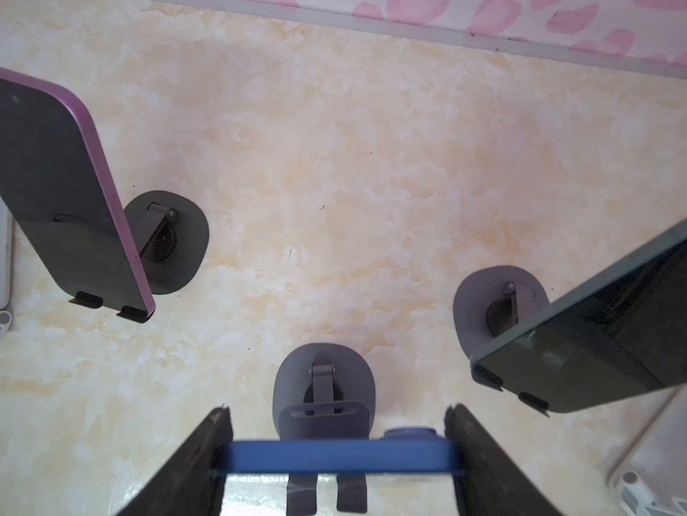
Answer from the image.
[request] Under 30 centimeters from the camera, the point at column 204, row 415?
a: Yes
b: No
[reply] a
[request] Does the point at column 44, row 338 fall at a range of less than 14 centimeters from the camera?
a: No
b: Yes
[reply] a
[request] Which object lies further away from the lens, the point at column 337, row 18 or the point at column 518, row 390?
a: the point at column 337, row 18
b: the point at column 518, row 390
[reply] a
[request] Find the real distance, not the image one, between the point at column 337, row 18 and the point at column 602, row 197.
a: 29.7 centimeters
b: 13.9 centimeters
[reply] a
